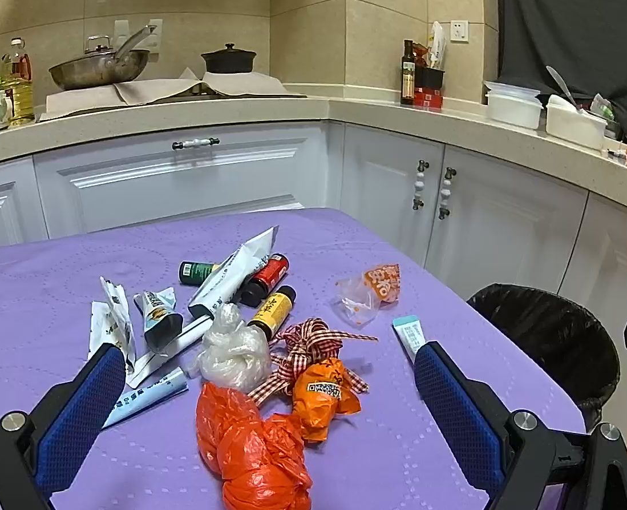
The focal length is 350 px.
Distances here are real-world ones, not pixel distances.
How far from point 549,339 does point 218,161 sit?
33.03 inches

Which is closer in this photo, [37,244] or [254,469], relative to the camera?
[254,469]

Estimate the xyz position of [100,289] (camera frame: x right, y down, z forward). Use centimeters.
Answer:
(-23.6, 4.0, 34.1)

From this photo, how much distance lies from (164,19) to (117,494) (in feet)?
4.714

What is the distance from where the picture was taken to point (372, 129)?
2.884 feet

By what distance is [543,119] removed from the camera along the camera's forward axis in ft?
2.688

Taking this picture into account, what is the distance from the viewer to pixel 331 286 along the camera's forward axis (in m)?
0.380

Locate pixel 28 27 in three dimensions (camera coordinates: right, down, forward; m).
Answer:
(-0.975, -0.817, 0.733)

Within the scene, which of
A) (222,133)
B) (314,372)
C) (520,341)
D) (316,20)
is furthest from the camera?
(316,20)

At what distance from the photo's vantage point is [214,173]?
85.6 cm

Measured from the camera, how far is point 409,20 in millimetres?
1104

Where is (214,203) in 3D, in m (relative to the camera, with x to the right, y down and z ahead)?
(-0.256, -0.136, 0.889)

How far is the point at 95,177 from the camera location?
678 mm

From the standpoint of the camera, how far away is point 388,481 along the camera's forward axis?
0.183 meters

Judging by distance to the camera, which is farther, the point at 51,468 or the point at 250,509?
the point at 250,509

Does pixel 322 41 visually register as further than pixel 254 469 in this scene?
Yes

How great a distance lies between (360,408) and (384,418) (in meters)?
0.025

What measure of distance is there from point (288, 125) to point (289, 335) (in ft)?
2.554

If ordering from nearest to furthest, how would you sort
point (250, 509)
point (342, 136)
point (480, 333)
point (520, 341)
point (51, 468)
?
point (51, 468)
point (250, 509)
point (480, 333)
point (520, 341)
point (342, 136)

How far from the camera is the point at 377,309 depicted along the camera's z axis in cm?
33.6

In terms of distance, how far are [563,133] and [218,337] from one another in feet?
2.828

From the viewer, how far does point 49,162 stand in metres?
0.593

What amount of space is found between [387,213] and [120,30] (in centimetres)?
107.1
